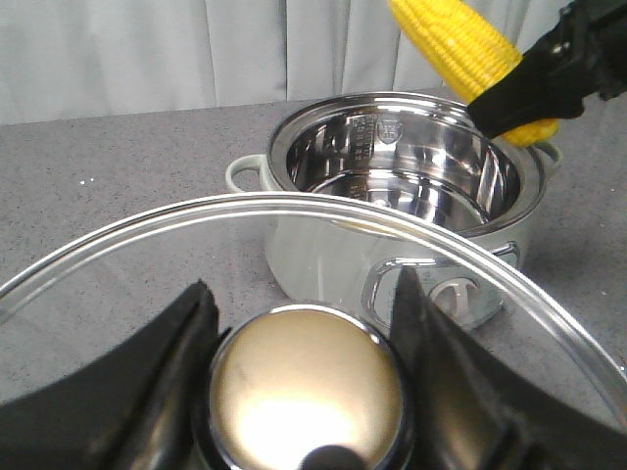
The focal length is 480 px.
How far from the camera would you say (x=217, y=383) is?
9.3 centimetres

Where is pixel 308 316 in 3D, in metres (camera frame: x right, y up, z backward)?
(-0.001, -0.022, -0.104)

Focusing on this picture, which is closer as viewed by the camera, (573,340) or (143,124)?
(573,340)

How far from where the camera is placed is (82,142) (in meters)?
0.678

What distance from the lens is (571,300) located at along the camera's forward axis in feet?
1.526

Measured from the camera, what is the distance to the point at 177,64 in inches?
28.33

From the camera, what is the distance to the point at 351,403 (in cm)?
9.0

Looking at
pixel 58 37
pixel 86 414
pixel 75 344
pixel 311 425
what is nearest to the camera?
pixel 86 414

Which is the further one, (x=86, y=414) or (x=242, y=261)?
(x=242, y=261)

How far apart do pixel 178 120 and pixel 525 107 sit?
0.547m

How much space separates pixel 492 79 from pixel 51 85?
2.032 ft

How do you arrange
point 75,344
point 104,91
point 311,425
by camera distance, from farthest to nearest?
point 104,91 → point 75,344 → point 311,425

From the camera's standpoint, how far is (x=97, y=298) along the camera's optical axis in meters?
0.453

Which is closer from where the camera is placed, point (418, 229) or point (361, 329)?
point (361, 329)

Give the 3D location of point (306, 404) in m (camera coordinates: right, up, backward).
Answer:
(-0.002, -0.036, -0.090)

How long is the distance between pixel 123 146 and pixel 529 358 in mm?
561

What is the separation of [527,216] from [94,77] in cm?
62.2

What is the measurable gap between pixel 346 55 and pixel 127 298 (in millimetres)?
519

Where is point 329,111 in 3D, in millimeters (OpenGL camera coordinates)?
(15, 103, -486)

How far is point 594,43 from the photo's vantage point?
27.4 centimetres

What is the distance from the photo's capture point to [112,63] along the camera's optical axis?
69.5 cm

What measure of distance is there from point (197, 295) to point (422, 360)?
0.164 feet

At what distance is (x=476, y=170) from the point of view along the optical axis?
474mm
